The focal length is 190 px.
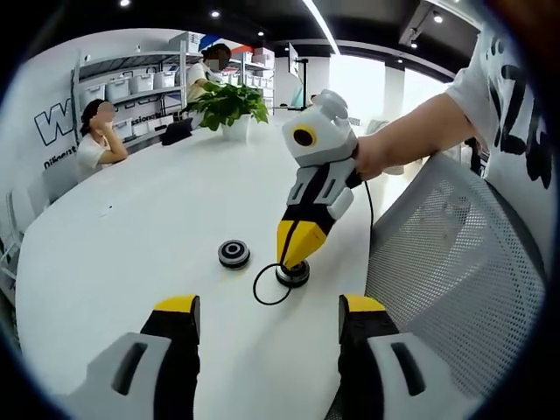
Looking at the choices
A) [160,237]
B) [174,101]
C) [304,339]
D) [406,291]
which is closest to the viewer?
[304,339]

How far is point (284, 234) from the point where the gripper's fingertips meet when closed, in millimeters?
79

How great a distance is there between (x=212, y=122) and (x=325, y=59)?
16.798ft

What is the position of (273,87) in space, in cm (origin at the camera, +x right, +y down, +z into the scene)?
(-10.9, -320.6, 391.7)

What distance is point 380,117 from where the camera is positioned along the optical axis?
3969 millimetres

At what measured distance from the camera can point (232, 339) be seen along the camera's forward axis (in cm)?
15.9

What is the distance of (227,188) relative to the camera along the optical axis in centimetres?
42.3

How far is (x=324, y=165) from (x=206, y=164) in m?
0.47

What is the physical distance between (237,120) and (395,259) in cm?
81.2

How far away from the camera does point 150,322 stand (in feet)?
0.21

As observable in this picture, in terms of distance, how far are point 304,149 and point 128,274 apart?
0.31m

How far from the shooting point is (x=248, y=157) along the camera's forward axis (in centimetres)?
61.4

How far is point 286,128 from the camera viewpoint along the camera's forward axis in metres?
0.19

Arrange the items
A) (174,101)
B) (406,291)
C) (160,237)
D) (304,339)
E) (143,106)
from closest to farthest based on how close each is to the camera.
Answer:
(304,339), (406,291), (160,237), (143,106), (174,101)

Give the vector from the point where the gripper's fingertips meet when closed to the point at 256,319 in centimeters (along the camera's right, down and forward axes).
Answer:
(-2.7, 5.9, 6.5)

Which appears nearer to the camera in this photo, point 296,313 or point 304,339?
point 304,339

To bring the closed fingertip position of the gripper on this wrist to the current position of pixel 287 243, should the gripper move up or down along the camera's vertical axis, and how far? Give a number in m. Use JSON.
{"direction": "up", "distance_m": 0.029}

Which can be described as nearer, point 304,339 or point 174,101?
point 304,339

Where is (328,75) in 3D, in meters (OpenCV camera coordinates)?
(1.393, -3.780, 3.916)

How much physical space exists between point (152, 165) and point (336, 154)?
2.307 feet

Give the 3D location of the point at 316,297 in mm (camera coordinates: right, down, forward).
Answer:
(47, 101, 206)

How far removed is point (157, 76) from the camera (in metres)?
1.41

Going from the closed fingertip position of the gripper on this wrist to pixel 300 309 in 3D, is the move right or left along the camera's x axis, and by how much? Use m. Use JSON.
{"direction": "right", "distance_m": 0.023}

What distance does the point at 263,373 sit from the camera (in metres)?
0.13

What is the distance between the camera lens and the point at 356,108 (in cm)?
408.7

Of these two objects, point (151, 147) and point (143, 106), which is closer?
point (151, 147)

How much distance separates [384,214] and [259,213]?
234 millimetres
